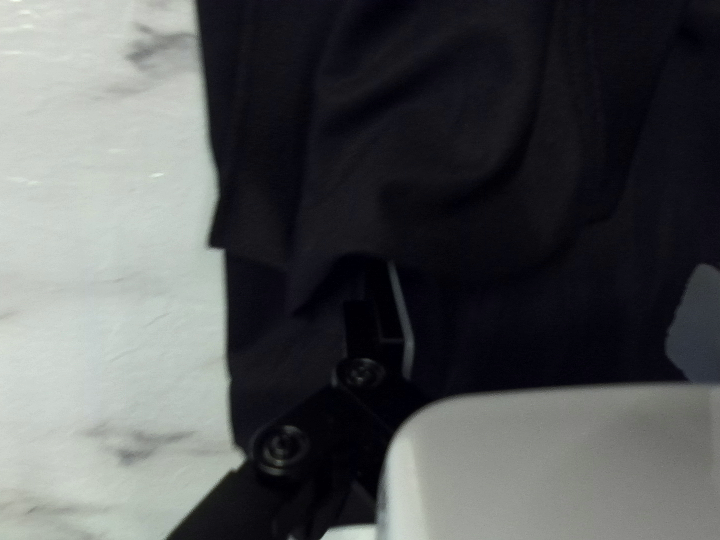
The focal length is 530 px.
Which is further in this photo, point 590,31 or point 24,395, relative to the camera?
point 24,395

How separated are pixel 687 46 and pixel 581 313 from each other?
0.300 ft

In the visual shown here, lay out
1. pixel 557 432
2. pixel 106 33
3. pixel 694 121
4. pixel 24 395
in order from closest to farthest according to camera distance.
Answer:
pixel 557 432 < pixel 106 33 < pixel 694 121 < pixel 24 395

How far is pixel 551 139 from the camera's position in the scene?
6.79 inches

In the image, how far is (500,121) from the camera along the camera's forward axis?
6.54 inches

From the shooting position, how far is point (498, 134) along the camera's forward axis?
166 millimetres

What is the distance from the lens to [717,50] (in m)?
0.172

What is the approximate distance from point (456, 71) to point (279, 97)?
0.056 meters

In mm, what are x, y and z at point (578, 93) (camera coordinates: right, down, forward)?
(67, -55, 170)

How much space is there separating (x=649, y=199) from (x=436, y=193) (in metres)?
0.078

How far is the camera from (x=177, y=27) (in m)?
0.161

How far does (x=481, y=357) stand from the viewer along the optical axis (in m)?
0.201

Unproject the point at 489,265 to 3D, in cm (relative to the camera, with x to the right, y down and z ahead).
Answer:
(4.4, -0.1, 18.3)

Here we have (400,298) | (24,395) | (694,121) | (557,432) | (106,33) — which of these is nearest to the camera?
(557,432)

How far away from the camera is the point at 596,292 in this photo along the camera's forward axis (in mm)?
196

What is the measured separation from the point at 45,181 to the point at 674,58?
21.2 centimetres

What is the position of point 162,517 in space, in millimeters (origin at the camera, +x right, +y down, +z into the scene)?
(-99, 124, 256)

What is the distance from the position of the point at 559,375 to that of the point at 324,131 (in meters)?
0.129

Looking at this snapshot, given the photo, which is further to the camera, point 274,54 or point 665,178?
point 665,178

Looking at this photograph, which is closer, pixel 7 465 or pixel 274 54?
pixel 274 54

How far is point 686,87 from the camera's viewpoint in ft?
0.586

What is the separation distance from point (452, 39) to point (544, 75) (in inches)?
1.22

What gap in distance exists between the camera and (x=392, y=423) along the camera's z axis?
0.095m
